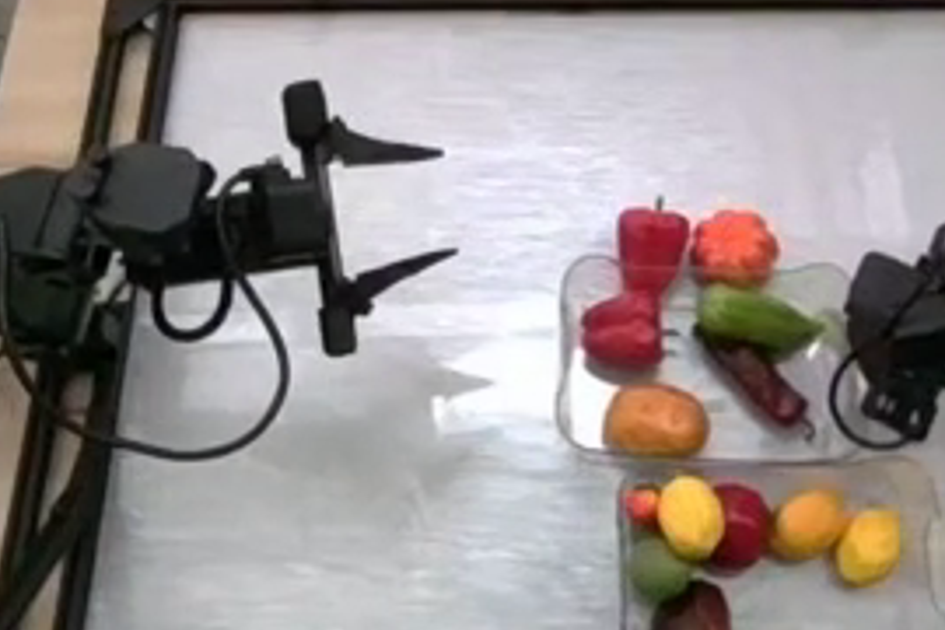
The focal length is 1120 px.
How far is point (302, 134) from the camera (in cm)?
73.6
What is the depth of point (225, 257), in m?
0.72
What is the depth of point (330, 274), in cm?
74.1
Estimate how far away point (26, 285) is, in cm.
89.3
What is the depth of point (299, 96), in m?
0.74
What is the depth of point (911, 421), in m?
0.88
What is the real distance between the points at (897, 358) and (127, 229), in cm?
51.3
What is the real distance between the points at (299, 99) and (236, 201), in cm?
7.8
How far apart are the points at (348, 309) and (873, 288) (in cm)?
41.9
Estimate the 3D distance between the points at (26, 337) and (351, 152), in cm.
36.2
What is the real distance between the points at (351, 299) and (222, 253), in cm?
8.8
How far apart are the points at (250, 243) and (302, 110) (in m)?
0.09
